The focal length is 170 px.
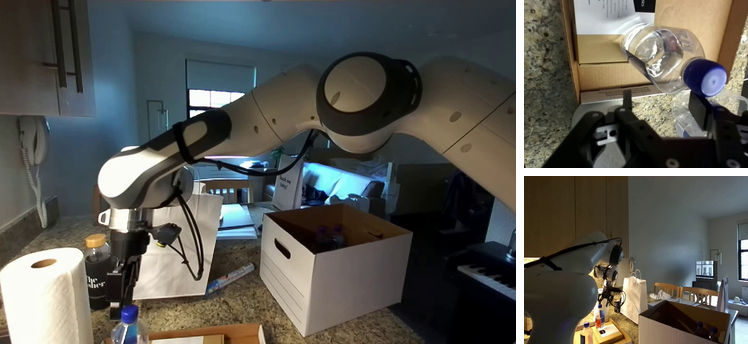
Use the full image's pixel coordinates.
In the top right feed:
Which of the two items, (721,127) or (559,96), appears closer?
(721,127)

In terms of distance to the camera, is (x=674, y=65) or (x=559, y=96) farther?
(x=559, y=96)

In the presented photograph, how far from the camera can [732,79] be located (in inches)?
17.69

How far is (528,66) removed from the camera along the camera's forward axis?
0.921 feet

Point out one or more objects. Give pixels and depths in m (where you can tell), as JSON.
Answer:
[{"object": "shallow cardboard tray", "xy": [734, 28], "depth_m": 0.355}, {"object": "clear bottle", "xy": [663, 56]}]

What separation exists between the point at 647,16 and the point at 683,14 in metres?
0.086

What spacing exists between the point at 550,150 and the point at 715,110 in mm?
359

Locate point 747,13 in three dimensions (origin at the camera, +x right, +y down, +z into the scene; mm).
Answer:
(209, -133, 329)

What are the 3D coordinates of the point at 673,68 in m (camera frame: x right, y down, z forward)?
(0.036, -0.015, 0.166)

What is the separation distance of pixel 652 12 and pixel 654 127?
275 mm

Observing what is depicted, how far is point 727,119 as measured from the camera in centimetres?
11.7

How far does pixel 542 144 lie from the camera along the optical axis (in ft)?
1.149

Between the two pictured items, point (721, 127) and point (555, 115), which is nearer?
point (721, 127)

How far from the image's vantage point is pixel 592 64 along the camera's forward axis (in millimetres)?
283

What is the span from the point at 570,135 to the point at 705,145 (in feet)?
0.243

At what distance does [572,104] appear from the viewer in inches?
13.17

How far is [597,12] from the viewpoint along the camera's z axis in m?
0.254

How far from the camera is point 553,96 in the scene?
12.43 inches
